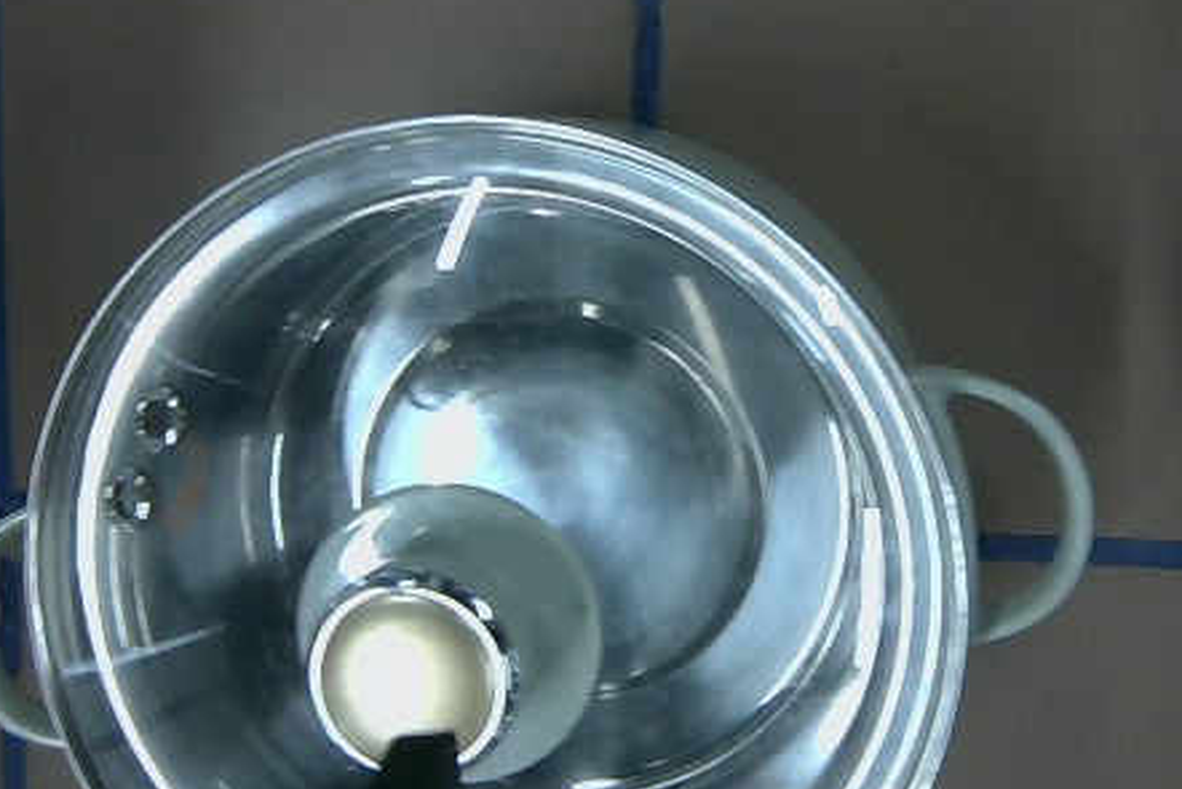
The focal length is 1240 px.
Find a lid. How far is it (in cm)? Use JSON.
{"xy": [546, 319], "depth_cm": 40.3}
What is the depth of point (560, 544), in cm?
28.2
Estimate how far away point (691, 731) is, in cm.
39.0
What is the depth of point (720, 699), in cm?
39.1
